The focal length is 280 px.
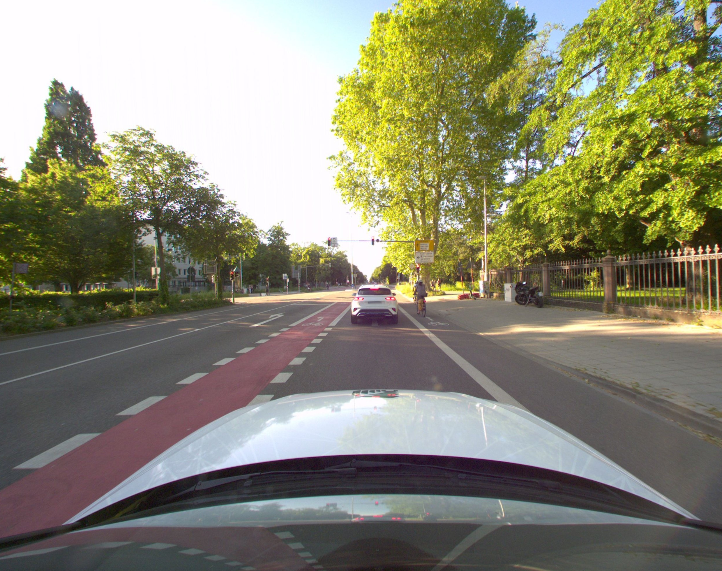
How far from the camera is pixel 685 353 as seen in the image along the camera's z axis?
16.1ft

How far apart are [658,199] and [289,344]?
35.8ft

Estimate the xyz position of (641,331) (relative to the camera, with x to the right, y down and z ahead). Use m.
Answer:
(7.00, 1.13, 6.78)

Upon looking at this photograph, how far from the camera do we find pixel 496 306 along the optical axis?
1427cm

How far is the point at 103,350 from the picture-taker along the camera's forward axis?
7.48 meters

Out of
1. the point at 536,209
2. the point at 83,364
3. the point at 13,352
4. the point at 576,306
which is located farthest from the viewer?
the point at 536,209

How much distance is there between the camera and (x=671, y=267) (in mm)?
7521

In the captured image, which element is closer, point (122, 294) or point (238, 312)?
point (238, 312)

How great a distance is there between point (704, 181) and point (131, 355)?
15052 millimetres

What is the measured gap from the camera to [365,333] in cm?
865

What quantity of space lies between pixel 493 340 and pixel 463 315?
4.95 m

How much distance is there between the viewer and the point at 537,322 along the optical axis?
9.28 meters

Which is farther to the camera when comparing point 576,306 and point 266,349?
point 576,306

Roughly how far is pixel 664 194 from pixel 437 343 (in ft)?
26.1

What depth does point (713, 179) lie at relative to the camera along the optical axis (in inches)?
281

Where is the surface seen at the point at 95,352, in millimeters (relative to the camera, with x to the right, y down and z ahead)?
(-6480, 1608, 7198)

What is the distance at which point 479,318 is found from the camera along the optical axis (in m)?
11.2

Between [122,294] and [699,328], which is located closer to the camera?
[699,328]

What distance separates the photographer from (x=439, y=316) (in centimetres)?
1288

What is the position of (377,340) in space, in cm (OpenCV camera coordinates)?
(44, 146, 756)

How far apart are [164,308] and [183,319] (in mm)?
4944

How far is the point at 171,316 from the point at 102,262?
352 inches

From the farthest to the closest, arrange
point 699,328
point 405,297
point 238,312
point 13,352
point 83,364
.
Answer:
point 405,297
point 238,312
point 13,352
point 699,328
point 83,364
